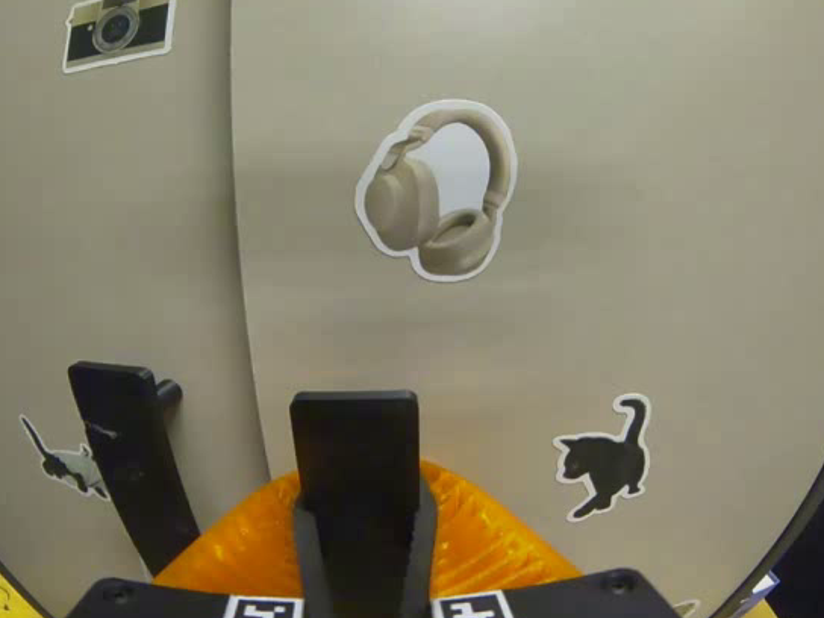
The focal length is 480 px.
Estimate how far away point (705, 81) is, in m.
0.114
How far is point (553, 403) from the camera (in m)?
0.129
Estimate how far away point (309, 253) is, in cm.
13.2
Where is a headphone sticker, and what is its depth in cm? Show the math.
Position in the image: (449, 243)
Endpoints: (367, 166), (506, 207)
Span in pixels = sqrt((506 - 367)^2 + (207 - 166)^2) = 145 px
Physical span ≈ 3.9 cm
Distance = focal length * physical span / span in pixels = 480 * 3.9 / 145 = 12.9 cm
